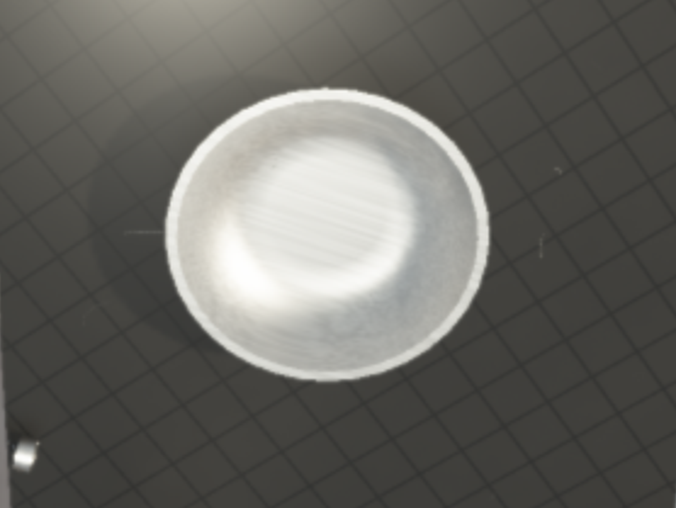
the point at <151, 443> depth value (m) = 0.475
the bowl at <327, 234> range from camera (m) = 0.438
viewer distance to the point at <361, 154> (m) = 0.426
measured distance the point at <66, 283> to the bowl at <327, 234> (m) = 0.084
